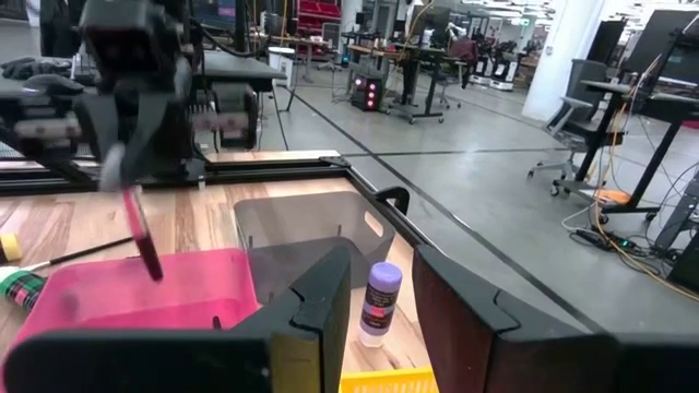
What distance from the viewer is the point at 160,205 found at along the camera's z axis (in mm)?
608

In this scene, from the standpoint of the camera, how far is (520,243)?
2.416 m

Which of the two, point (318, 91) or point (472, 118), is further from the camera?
point (318, 91)

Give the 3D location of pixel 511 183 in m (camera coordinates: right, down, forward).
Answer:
(1.563, -0.134, 3.415)

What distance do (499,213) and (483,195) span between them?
0.298 metres

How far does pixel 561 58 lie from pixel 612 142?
3008 millimetres

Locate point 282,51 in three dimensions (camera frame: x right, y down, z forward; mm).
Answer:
(-1051, -2283, 5538)

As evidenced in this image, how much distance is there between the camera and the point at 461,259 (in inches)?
84.93

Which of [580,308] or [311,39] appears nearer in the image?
[580,308]

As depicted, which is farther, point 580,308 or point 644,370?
point 580,308

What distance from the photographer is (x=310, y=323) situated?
0.200ft

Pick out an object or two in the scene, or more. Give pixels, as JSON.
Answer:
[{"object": "handle", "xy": [145, 242]}]

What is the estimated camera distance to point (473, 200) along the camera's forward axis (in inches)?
116.65

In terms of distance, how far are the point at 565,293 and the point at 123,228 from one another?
219.7 cm

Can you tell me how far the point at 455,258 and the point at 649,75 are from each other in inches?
73.75

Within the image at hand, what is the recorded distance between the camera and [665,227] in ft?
8.096

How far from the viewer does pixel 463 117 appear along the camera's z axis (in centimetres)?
558.3

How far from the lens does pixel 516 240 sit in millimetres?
2440
